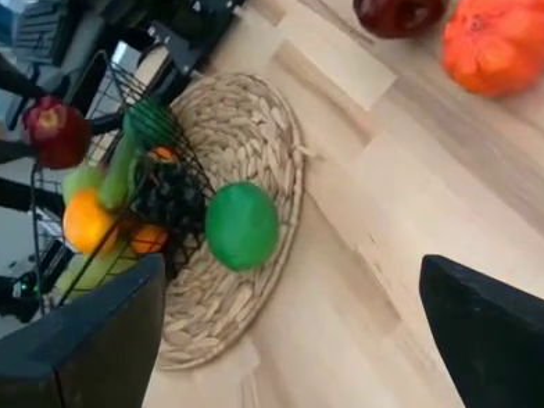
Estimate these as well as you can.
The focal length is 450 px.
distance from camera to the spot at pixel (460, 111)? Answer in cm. About 35.8 cm
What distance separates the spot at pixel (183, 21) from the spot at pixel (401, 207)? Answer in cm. About 42.1 cm
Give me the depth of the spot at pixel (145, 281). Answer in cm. About 8.8 cm
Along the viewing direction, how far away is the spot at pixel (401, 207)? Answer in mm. About 371 mm
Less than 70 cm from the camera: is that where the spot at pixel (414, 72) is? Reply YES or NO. YES
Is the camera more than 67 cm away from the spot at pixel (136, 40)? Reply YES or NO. YES
